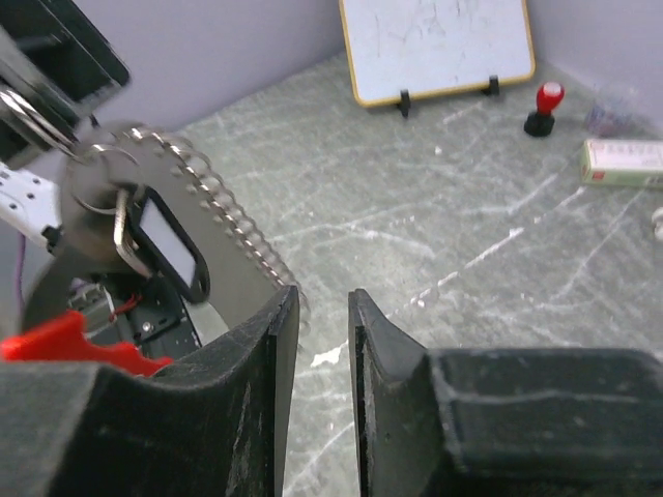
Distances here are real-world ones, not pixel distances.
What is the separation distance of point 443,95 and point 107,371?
29.07 inches

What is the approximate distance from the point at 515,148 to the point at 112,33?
62.0 cm

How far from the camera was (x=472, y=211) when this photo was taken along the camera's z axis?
56.0cm

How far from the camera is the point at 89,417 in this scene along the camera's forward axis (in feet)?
0.106

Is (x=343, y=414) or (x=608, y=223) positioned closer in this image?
(x=343, y=414)

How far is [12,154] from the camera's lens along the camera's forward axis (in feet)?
0.490

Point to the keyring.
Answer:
(121,230)

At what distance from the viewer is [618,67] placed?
0.624 m

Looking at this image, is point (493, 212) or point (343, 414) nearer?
point (343, 414)

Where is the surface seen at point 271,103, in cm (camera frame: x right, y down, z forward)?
(-12.3, -26.0, 74.0)

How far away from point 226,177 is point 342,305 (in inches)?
11.75

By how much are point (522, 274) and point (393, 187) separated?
21.5cm

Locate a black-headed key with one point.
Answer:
(167, 250)

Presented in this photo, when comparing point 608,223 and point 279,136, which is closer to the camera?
point 608,223

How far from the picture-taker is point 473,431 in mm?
33

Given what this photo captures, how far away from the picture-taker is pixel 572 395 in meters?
0.034

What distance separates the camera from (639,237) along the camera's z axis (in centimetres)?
50.9

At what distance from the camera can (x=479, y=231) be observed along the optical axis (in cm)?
54.3

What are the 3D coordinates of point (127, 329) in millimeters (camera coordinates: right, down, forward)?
(-270, 107, 516)
